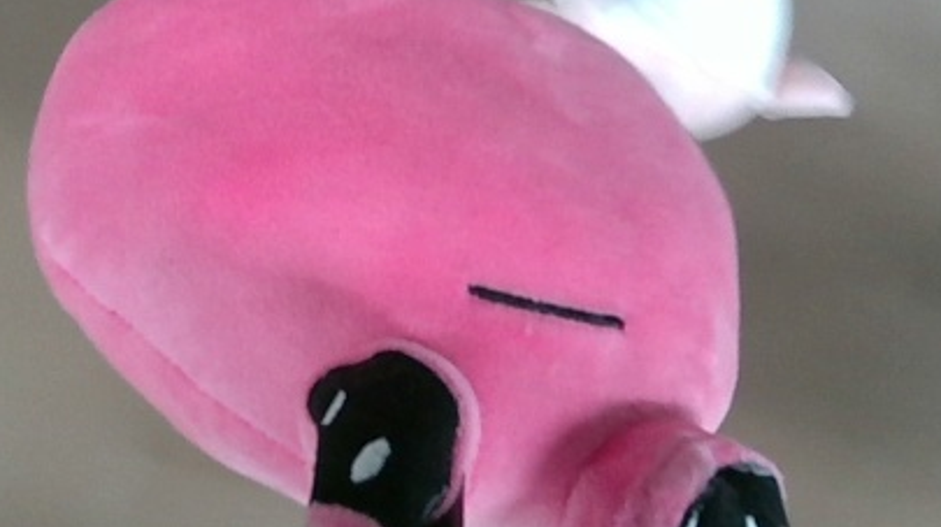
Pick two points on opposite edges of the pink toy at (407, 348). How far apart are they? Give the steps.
Physical size ≈ 13.0 cm
Opposite edges: (154, 405), (735, 275)
Size in pixels = √((735 − 154)² + (405 − 275)²) = 595 px
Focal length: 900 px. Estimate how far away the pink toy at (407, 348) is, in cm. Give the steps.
Distance from the camera = focal length × physical size / size in pixels = 900 × 13.0 / 595 = 19.7 cm
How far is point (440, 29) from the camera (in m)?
0.20
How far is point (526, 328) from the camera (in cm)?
18.0
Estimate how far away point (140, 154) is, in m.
0.19
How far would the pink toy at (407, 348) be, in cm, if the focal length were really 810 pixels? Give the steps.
Distance from the camera = focal length × physical size / size in pixels = 810 × 13.0 / 595 = 17.7 cm
